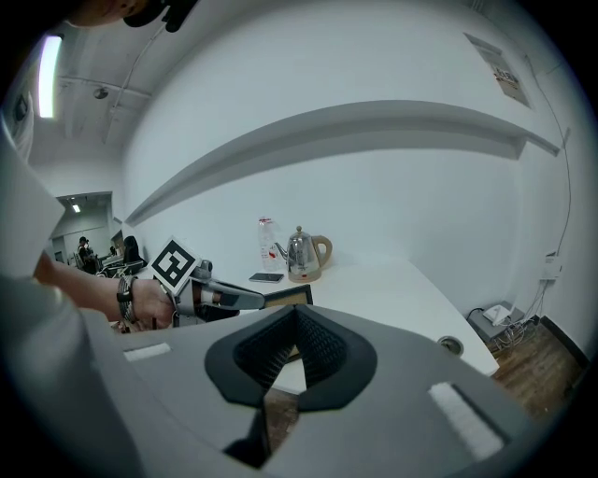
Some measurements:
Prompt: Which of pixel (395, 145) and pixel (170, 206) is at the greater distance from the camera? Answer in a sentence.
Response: Pixel (170, 206) is further away.

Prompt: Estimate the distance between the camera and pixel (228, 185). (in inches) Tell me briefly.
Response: 32.2 inches from the camera.

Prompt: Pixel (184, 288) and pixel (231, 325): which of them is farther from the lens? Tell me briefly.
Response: Pixel (184, 288), by depth.

